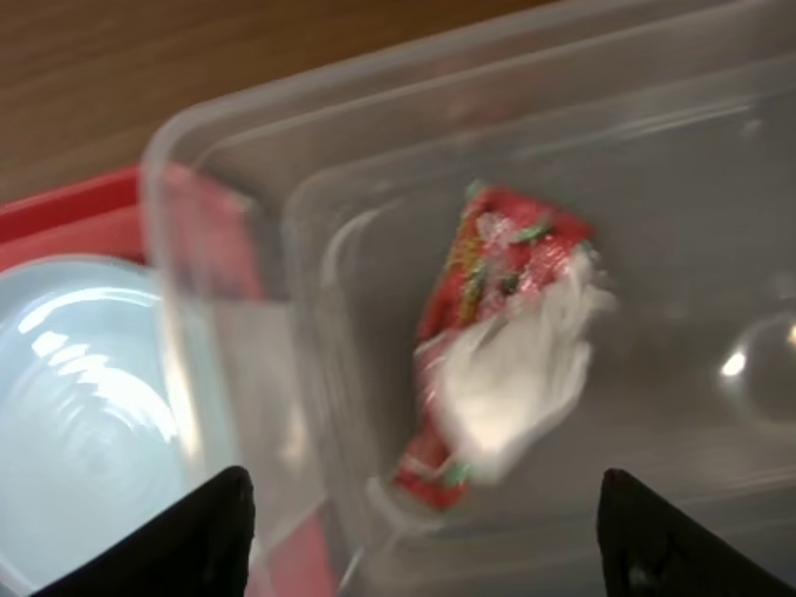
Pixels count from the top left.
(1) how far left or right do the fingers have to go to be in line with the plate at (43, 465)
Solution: Left 18.4 centimeters.
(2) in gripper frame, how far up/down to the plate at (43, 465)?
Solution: Down 10.9 centimeters.
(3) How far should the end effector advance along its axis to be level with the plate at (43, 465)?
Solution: About 12.6 centimeters.
